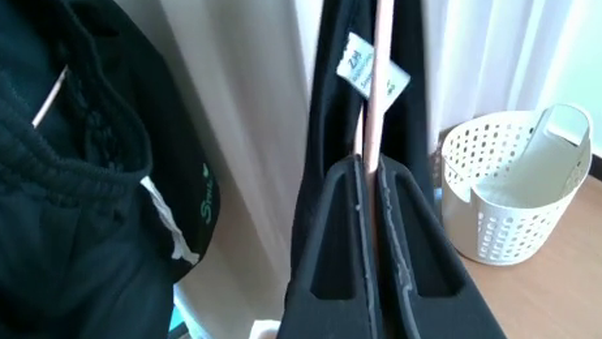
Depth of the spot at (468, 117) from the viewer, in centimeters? 126.8 centimeters.
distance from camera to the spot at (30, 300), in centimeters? 27.6 centimeters.
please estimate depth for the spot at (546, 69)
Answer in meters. 1.339 meters.
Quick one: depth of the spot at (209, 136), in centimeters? 68.2 centimeters.
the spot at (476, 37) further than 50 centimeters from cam Yes.
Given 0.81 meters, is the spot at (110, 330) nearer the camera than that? Yes.
